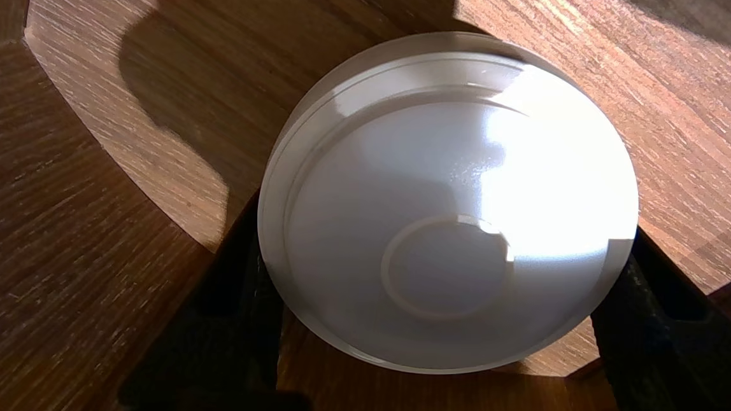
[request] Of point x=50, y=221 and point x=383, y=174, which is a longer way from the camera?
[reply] point x=50, y=221
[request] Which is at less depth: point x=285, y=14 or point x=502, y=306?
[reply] point x=502, y=306
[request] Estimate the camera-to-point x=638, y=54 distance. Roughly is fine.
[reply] 11 cm
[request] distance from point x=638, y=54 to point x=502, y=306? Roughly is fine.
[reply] 8 cm
